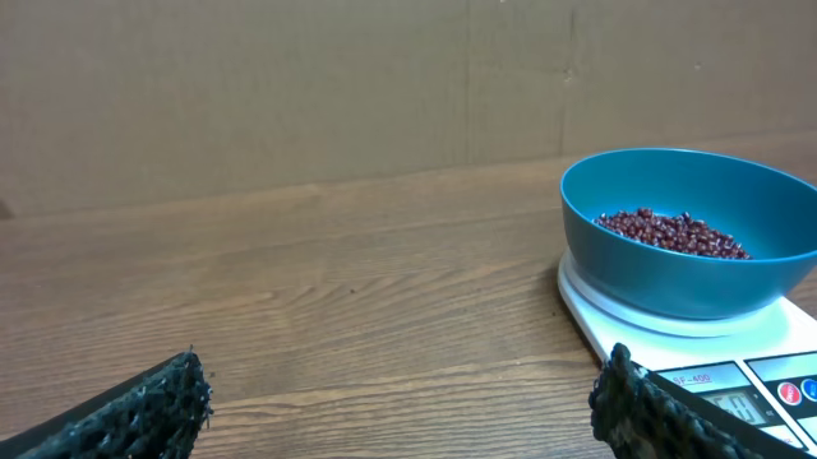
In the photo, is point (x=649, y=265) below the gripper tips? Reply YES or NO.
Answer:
NO
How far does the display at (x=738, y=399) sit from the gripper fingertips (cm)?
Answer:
25.3 cm
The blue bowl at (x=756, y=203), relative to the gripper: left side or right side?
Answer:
right
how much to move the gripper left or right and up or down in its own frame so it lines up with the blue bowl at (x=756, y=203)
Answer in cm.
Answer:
right by 26.6 cm, down by 4.8 cm
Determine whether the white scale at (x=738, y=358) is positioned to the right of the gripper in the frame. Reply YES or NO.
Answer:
YES
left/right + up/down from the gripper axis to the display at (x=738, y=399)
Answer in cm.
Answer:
right by 19.5 cm, down by 12.5 cm
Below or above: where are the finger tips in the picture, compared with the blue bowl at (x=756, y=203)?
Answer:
below
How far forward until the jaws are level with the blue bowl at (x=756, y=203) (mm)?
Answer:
222 mm
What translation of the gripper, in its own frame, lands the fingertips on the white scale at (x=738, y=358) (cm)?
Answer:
right by 21.1 cm, down by 11.8 cm, forward by 13.0 cm
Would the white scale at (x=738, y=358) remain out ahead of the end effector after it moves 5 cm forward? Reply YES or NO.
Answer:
YES
